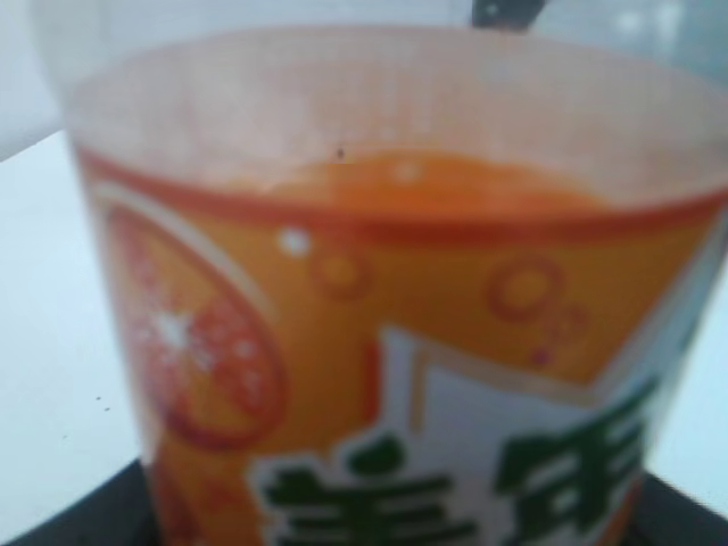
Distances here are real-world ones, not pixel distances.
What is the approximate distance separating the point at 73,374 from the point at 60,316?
0.152 ft

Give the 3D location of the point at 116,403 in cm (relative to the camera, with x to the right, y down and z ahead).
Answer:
(-9.9, 5.9, 22.5)

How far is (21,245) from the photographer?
1.095 ft

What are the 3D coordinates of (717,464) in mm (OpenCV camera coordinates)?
(123, 74, 197)

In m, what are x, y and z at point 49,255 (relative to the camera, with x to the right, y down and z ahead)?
(-0.180, 0.001, 0.324)

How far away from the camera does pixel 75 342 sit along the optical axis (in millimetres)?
256

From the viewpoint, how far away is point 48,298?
286mm

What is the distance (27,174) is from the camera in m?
0.425

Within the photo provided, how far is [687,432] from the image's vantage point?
8.27 inches

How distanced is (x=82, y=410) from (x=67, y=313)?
7.2 centimetres

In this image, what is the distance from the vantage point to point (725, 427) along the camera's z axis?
0.695 ft

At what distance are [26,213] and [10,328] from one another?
0.132 metres

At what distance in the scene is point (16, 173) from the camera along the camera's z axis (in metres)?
0.427

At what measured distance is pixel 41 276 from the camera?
0.996ft

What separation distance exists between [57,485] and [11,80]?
1.282ft

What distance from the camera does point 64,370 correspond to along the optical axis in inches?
9.47

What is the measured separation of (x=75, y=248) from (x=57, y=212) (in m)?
0.058
